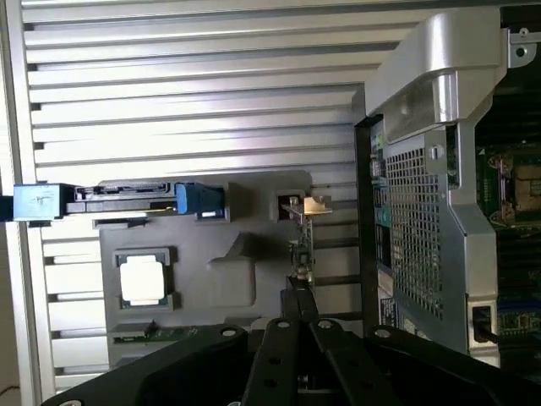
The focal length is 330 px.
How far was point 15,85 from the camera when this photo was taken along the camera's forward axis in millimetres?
337

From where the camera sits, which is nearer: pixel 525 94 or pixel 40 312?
pixel 525 94

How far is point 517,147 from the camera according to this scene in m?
0.32

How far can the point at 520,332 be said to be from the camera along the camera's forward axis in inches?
13.10

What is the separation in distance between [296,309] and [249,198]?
0.696 ft

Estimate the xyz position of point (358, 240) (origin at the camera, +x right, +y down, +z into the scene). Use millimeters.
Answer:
(91, 35, 341)

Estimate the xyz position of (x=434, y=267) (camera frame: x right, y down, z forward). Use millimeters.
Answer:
(106, 39, 213)

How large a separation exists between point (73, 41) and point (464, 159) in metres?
0.37

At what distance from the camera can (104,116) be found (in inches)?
13.39

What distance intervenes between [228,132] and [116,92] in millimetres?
122

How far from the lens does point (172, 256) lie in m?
0.34

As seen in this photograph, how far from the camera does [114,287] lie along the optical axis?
0.34 m

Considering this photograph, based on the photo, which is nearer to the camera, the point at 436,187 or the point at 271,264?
the point at 436,187

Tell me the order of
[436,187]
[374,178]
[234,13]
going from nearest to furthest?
1. [436,187]
2. [374,178]
3. [234,13]

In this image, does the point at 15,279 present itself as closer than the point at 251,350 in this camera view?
No

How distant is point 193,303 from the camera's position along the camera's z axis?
34.0 cm

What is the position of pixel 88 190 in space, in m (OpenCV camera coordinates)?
(-0.104, -0.009, 0.189)

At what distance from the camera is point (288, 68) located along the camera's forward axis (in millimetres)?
337

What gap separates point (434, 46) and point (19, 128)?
0.38 m

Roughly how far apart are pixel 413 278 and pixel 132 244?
264mm

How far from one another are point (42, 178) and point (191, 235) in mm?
167

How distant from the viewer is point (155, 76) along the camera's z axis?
0.34m

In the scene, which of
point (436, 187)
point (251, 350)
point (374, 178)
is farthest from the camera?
point (374, 178)
